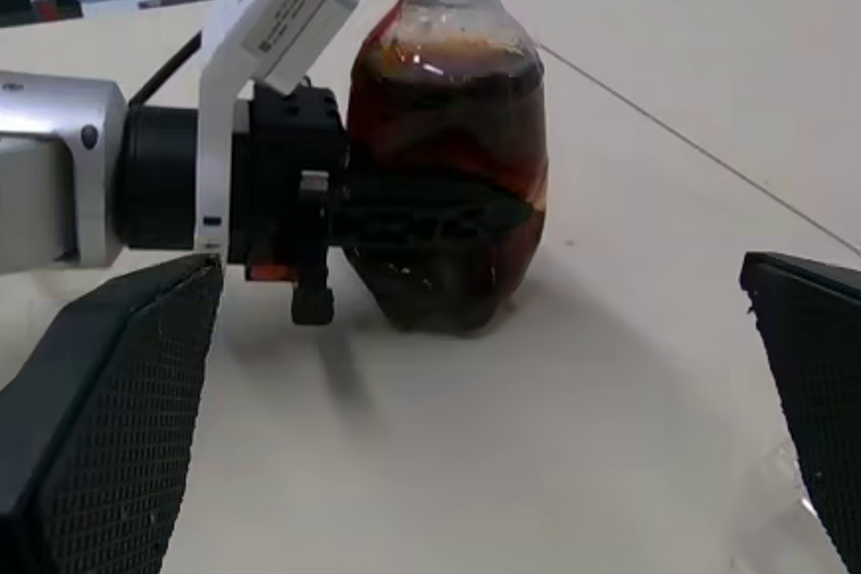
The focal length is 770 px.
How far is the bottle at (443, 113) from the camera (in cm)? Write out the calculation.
True span ≈ 6.6 cm
Endpoints: (349, 113), (543, 113)
Span in the image = 543 - 349 = 194 px
Depth = focal length · true span / span in the image = 770 · 6.6 / 194 = 26.2 cm
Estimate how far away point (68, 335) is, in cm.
7.2
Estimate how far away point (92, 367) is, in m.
0.066
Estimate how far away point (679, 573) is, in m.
0.212
